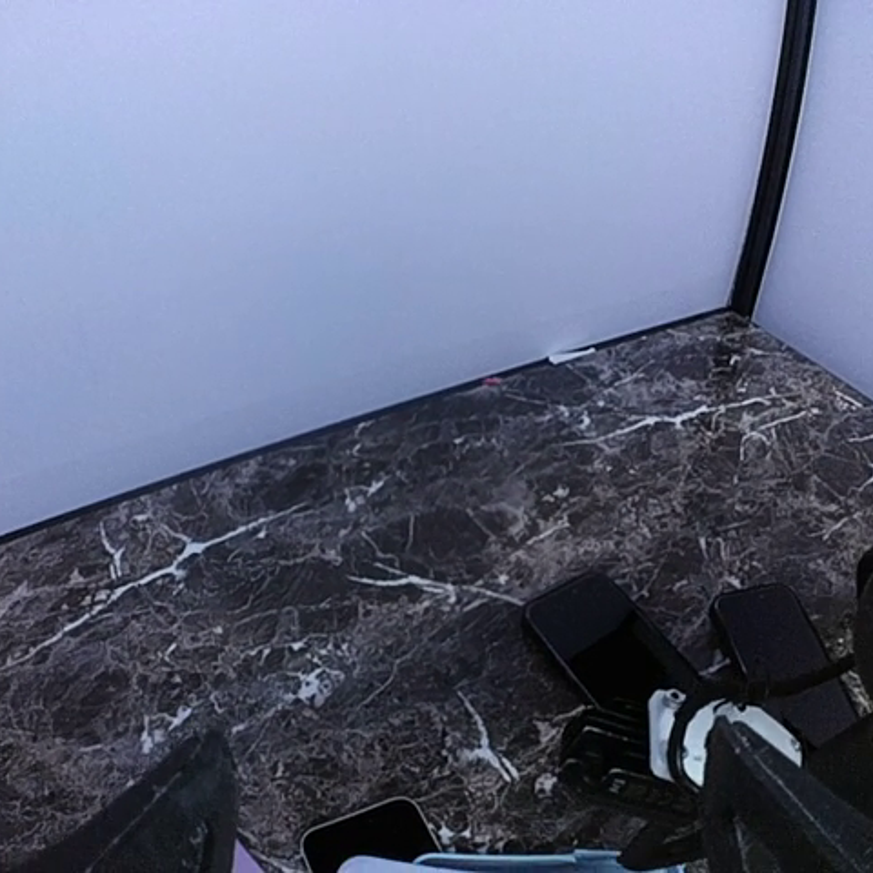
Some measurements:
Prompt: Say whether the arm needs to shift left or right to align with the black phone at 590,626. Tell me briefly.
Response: The black phone at 590,626? right.

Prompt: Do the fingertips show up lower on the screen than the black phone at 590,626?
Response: Yes.

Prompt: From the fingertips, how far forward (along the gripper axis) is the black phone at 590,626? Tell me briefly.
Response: About 10.1 in, forward only.

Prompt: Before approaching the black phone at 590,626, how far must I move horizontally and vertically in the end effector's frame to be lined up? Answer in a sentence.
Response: Move the gripper 3.4 in to the right and 7.7 in down.

